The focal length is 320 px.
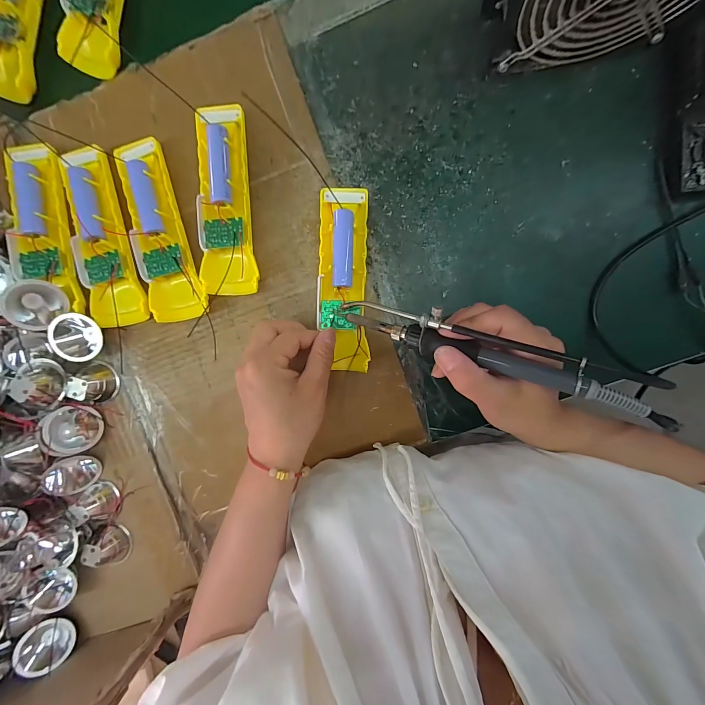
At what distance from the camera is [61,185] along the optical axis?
29.0 centimetres

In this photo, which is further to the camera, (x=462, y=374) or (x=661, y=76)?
(x=661, y=76)

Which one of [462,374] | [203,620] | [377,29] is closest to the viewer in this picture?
[462,374]

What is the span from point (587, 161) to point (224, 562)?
1.425 feet

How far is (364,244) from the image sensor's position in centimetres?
28.5

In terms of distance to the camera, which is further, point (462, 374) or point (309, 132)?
point (309, 132)

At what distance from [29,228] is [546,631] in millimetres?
457

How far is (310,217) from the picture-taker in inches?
11.80

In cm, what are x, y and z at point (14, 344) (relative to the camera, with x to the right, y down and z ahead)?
(-29.9, -0.7, 28.7)

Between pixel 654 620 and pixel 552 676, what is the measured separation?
0.178ft

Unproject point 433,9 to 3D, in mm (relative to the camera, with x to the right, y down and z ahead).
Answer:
(67, -284, 269)

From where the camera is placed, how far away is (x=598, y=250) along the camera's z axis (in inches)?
11.14

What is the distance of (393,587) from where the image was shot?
7.24 inches

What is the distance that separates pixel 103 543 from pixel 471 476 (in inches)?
13.18

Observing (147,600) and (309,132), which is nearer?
(309,132)

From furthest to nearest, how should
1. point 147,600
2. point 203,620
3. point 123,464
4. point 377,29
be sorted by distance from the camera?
point 147,600, point 123,464, point 377,29, point 203,620

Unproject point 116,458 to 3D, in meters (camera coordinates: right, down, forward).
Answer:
(-0.232, 0.104, 0.320)

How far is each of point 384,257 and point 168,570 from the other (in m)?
0.365

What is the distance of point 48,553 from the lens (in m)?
0.293

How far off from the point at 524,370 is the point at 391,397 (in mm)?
132

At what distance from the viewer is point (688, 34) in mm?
236

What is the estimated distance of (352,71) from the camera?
0.283 meters

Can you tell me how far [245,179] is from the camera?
282 mm
